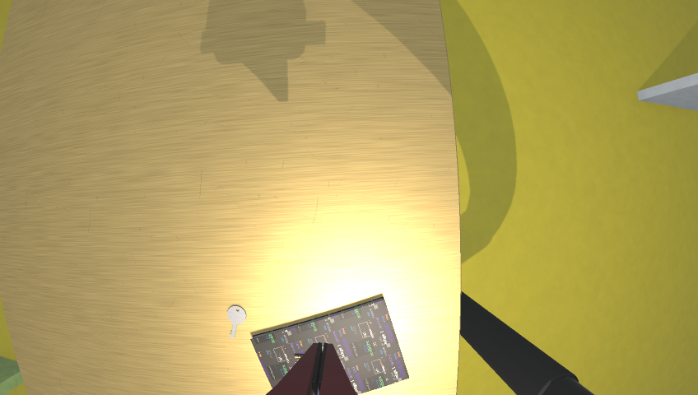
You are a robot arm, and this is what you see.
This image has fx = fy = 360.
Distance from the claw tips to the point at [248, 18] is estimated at 42.6 cm.
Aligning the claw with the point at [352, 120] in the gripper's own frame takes 1.7 cm to the right and 14.8 cm up.
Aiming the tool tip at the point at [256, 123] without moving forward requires 10.1 cm to the left and 14.5 cm up.
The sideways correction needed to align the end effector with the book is 1.6 cm to the right.
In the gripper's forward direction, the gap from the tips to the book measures 27.1 cm.
